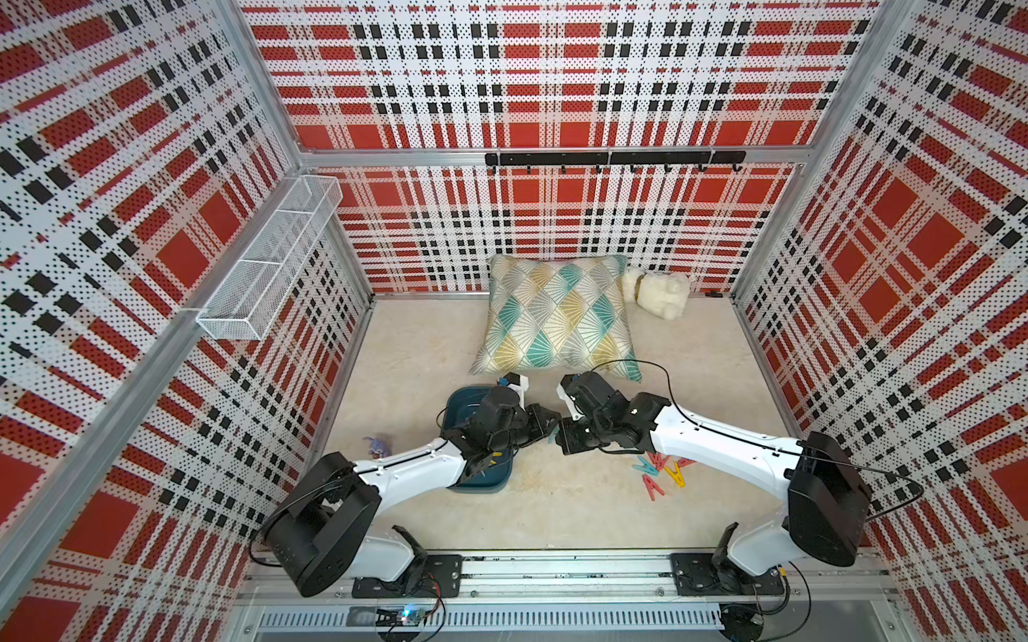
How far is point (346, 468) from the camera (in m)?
0.472
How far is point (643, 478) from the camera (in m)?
0.864
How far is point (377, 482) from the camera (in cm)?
47.7
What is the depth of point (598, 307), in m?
0.989
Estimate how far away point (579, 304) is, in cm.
98.6
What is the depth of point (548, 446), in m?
0.921
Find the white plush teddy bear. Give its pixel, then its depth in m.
(657, 296), 1.125 m
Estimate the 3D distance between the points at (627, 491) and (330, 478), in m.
0.623
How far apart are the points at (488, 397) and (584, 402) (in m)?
0.162
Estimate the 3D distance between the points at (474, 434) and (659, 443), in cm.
30.7
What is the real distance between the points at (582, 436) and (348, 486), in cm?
38.8
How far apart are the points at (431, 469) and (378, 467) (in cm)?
8.3
